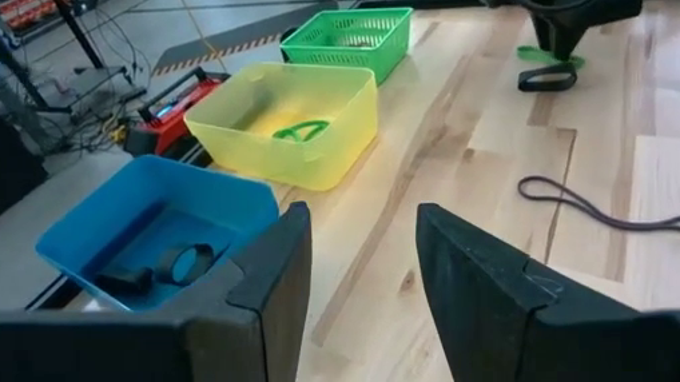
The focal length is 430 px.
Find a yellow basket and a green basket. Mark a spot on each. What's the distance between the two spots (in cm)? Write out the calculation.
Yellow basket: pixel (278, 95), depth ≈ 54.1 cm
Green basket: pixel (346, 36), depth ≈ 63.7 cm
Gap in the image plane ≈ 13.3 cm
Depth gap = 63.7 - 54.1 = 9.6 cm
Total distance = √(gap in the image plane² + depth gap²) = √(13.3² + 9.6²) = 16.4 cm
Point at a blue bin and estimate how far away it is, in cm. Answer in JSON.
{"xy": [168, 203], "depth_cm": 44.8}
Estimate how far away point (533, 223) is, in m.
0.320
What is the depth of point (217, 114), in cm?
50.0
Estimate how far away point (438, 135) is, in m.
0.432
